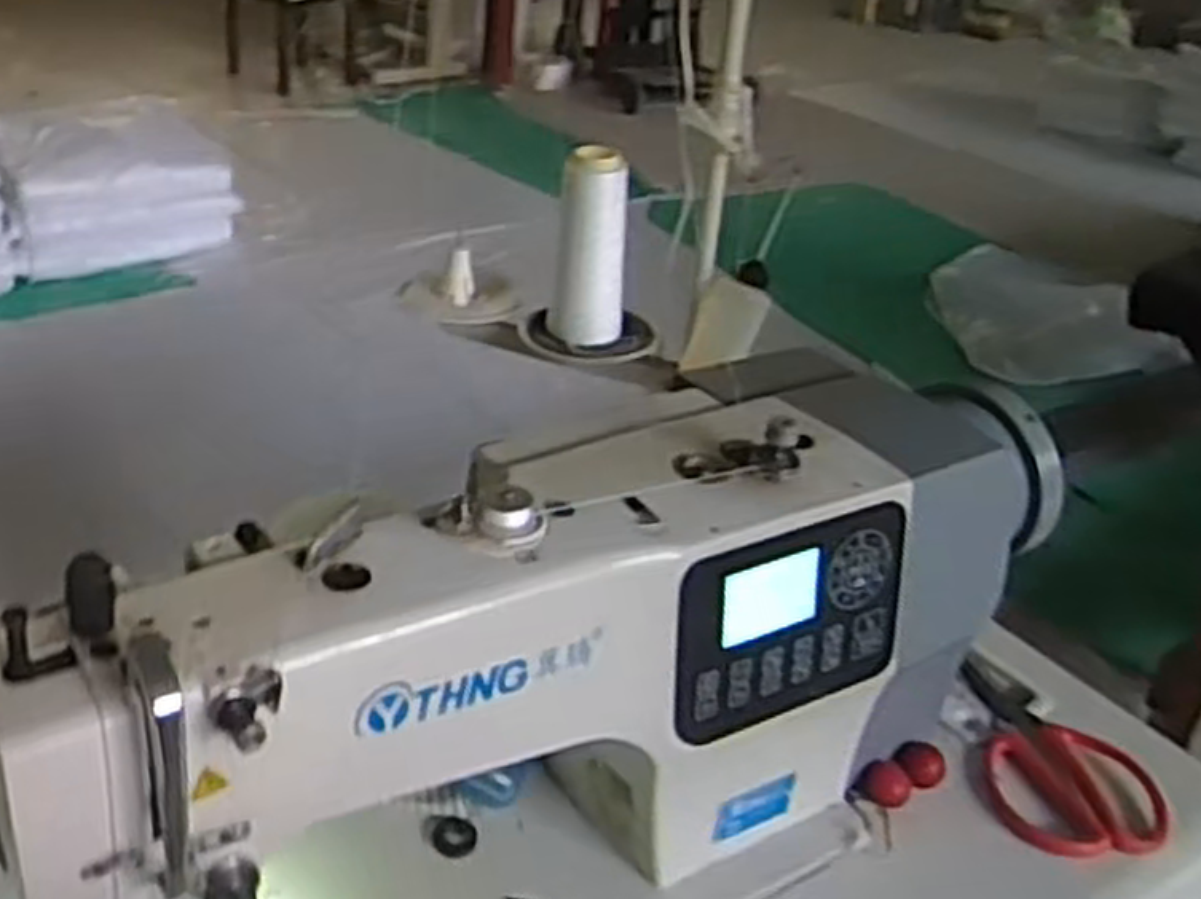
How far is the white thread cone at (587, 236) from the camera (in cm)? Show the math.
Edge pixels: (591, 145), (584, 353)
True size ≈ 18.0 cm
Size in pixels = √((591 − 584)² + (353 − 145)²) = 208 px
Focal length ≈ 1200 px
Depth = focal length × true size / size in pixels = 1200 × 18.0 / 208 = 103.8 cm
